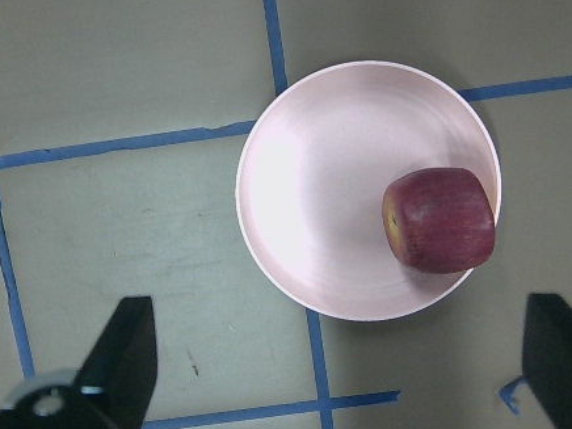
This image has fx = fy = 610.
From the camera, how far is the plate at (310,190)? No need to be exact.
=> It's roughly 0.48 m from the lens.
Could you tell me the width of the apple at (438,221)? No need to be exact.
=> Around 0.08 m, I'd say.
Can you tell how far the apple at (438,221) is from the camera? No need to be exact.
=> Looks like 0.41 m.
